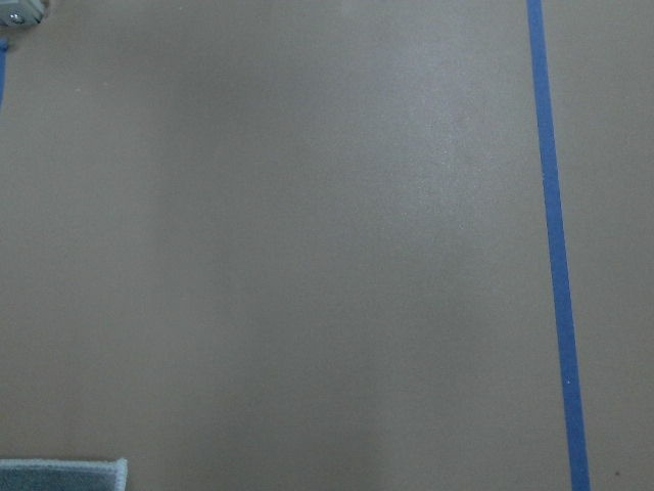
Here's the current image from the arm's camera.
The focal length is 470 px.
Q: distance from camera to pixel (622, 369) in cm? No need to be exact. Just the number.
A: 28
Q: Say the depth of pixel (83, 199). Answer in cm. No need to be exact. Just the number.
A: 33
Q: Estimate, in the real 3D scene, the distance from pixel (548, 397) to pixel (175, 364). Answer in cm. No need to be exact. Just the number.
A: 23
Q: Tell me which of pixel (321, 464) and pixel (320, 163) is more distant from the lens.
A: pixel (320, 163)
Q: What's the length of the vector from pixel (30, 269) to pixel (321, 464) in cm? No need to be exact. Just the number.
A: 23
Q: How far is pixel (83, 199) away from pixel (320, 163) in cm? No need to be exact. Just the number.
A: 17
Q: Pixel (548, 397) — depth in cm? No need to be exact. Just the number.
A: 28
